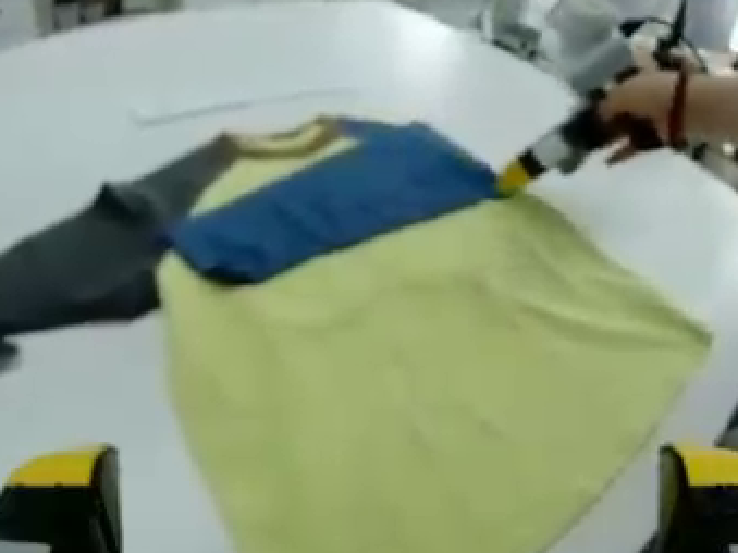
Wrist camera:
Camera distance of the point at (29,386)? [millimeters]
218 millimeters
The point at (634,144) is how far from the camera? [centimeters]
33.3 centimeters
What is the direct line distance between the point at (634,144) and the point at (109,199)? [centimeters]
44.5 centimeters
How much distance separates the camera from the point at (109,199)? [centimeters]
34.1 centimeters
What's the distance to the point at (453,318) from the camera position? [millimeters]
304 millimeters
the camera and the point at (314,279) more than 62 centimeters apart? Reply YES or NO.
NO
